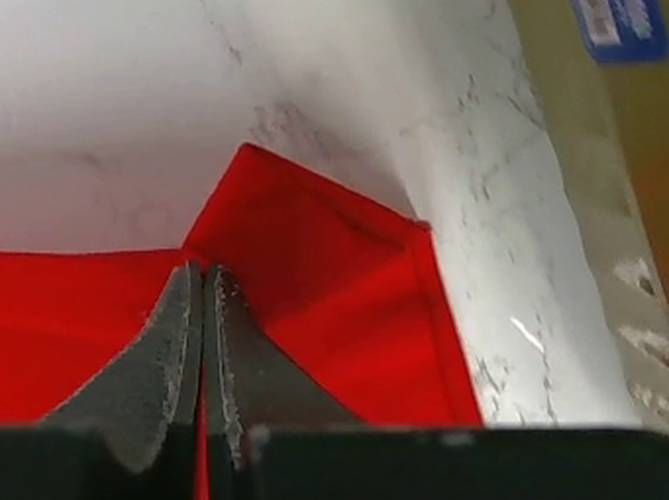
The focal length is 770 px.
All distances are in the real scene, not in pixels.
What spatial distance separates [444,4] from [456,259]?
0.227ft

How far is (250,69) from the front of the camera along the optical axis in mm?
203

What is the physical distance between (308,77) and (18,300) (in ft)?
0.342

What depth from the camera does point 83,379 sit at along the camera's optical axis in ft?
0.721

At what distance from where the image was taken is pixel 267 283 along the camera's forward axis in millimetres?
214

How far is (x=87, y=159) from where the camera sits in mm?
205

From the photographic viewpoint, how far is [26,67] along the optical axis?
19.8cm

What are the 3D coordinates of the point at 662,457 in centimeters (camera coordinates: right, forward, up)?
(1.4, 3.7, -0.9)

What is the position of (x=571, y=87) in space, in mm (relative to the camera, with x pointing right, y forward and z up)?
(46, 158, 32)

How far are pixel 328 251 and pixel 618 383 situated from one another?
0.090 m

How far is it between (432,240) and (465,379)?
41 mm

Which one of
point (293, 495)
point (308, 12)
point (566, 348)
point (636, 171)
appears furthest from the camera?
point (566, 348)

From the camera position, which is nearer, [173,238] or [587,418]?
[173,238]

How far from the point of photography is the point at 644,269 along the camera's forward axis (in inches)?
6.32

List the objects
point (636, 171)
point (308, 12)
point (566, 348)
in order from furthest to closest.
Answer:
1. point (566, 348)
2. point (308, 12)
3. point (636, 171)

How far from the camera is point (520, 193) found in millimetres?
218

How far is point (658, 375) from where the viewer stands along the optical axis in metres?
0.180

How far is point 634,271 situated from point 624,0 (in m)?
0.064

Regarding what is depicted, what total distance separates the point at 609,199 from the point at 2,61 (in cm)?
15.4

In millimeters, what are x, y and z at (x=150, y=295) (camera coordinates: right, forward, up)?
(-52, 214, -13)

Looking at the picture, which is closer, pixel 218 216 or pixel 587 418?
pixel 218 216

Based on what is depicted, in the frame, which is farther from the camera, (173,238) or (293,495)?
(173,238)

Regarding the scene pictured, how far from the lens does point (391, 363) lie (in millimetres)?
222
